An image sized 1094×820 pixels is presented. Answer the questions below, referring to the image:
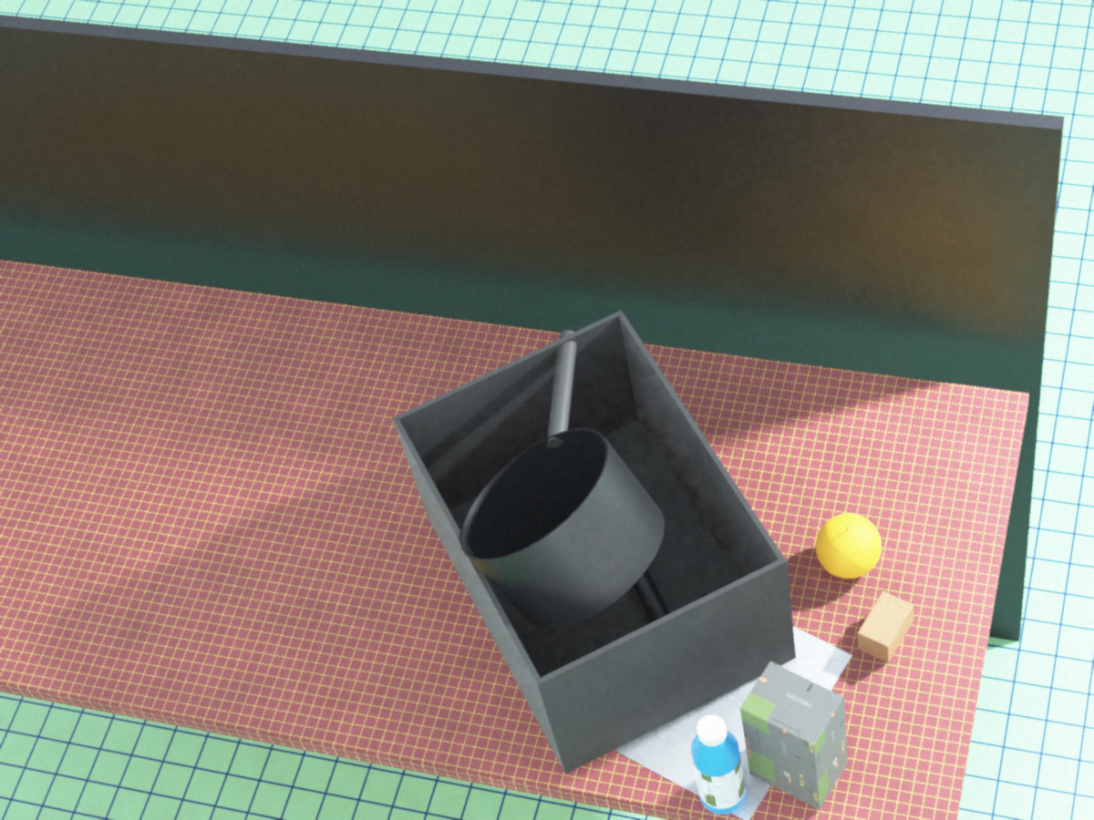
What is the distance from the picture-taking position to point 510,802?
3187 millimetres

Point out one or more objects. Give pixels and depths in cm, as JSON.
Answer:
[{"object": "bottle", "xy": [717, 766], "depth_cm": 223.6}]

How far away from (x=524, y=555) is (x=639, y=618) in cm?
31.3

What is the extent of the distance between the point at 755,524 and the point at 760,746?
241mm

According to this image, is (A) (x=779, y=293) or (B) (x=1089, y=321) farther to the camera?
(B) (x=1089, y=321)

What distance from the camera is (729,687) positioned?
2.41m

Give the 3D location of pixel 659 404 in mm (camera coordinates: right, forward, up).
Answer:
(134, 2484, 6)

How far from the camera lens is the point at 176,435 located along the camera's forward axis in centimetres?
274.5

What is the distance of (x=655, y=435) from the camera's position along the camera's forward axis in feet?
8.50

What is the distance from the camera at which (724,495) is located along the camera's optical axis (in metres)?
2.37

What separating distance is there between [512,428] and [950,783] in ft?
2.19

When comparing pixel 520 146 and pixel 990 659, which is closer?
pixel 520 146

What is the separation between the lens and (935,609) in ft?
8.01

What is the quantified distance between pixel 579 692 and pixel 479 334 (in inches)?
26.07

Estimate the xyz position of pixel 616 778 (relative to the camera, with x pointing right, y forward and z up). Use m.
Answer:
(0.079, 2.375, -0.419)

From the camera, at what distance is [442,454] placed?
2520 mm

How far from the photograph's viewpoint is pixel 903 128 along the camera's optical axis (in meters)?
2.34

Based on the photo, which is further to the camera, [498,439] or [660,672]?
[498,439]
